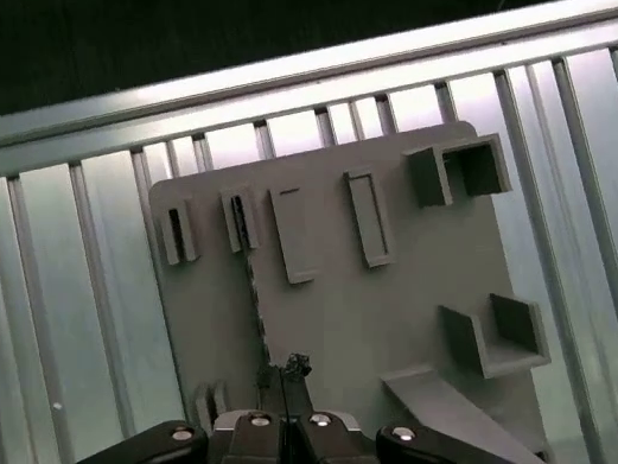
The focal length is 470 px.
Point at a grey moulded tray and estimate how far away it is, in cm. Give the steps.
Pixel: (360, 250)
Endpoints: (173, 351), (509, 283)
Apparent size = √((509 - 173)² + (351 - 283)²) = 343 px
Actual size ≈ 21.0 cm
Depth = focal length × actual size / apparent size = 470 × 21.0 / 343 = 28.8 cm
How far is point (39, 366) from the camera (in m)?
0.285
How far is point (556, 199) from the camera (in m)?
0.298
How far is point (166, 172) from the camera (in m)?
0.293
